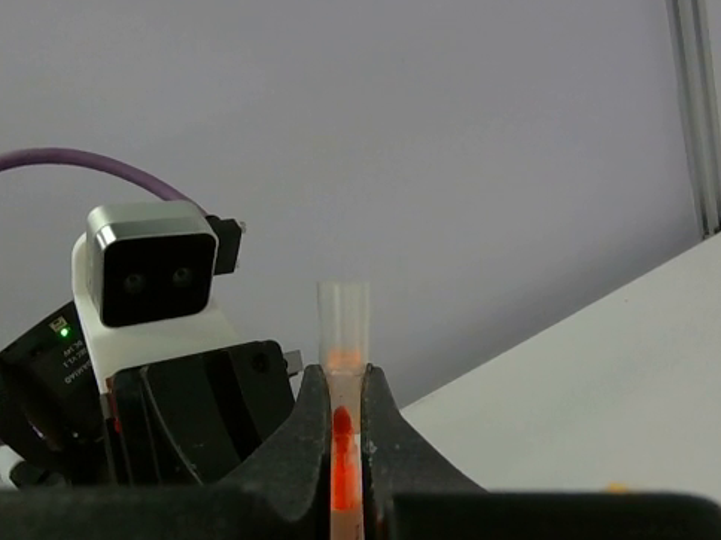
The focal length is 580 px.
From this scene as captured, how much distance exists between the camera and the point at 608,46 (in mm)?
735

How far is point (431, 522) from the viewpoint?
0.035m

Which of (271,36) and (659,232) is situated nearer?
(271,36)

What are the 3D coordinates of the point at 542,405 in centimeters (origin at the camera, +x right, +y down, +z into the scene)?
(20.0, 14.9, 63.2)

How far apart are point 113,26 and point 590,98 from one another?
1.829ft

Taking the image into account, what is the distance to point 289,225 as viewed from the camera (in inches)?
26.61

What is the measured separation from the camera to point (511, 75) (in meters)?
0.707

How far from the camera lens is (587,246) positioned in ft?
2.664

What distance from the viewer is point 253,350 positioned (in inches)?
8.55

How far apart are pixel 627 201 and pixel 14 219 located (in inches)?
29.76

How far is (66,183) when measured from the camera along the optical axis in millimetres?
593

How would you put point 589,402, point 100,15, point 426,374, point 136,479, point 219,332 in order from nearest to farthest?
point 136,479 → point 219,332 → point 100,15 → point 589,402 → point 426,374

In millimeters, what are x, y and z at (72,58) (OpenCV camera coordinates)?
(-276, -202, 564)

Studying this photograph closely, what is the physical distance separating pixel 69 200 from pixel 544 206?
56.8 centimetres

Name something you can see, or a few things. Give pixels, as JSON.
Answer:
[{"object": "cap", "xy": [343, 325]}]

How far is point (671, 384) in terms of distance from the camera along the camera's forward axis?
23.15 inches

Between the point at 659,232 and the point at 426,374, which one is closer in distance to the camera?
the point at 426,374

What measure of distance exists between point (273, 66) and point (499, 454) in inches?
18.48
